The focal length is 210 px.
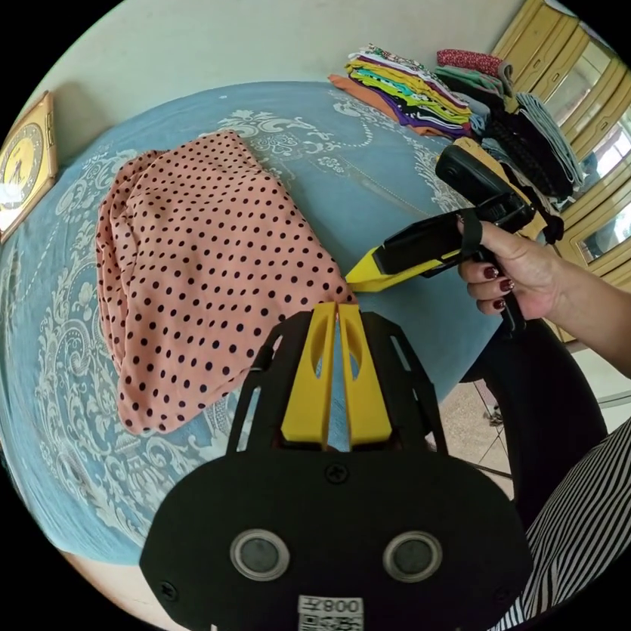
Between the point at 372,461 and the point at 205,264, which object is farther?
the point at 205,264

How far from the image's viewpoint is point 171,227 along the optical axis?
22.4 cm

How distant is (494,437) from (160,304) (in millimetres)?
1523

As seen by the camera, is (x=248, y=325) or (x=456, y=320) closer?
(x=248, y=325)

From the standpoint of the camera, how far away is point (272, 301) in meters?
0.22

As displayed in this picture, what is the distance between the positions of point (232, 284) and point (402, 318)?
0.21 m

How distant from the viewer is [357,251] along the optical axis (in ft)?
0.95

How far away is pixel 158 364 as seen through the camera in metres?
0.18

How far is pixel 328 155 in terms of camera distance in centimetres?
36.9

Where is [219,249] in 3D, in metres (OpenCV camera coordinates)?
(-0.117, -0.078, 0.237)

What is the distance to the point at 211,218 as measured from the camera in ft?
0.79

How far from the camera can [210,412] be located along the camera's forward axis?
194mm

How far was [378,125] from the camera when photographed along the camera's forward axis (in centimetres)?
47.4

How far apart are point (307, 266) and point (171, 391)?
0.641 ft

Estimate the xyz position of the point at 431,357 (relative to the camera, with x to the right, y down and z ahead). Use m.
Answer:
(0.155, 0.057, 0.254)

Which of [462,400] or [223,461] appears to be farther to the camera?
[462,400]

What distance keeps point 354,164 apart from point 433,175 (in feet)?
0.73

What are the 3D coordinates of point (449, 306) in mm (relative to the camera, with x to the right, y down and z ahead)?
(204, -14, 284)

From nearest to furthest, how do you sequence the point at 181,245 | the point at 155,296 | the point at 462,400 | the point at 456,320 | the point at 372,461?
the point at 372,461 < the point at 155,296 < the point at 181,245 < the point at 456,320 < the point at 462,400

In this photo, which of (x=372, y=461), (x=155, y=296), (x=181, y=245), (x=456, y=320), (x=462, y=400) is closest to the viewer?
(x=372, y=461)

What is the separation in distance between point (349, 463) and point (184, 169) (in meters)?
0.41

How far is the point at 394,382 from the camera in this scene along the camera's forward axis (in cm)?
7.5

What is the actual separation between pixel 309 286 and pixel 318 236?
0.10 meters
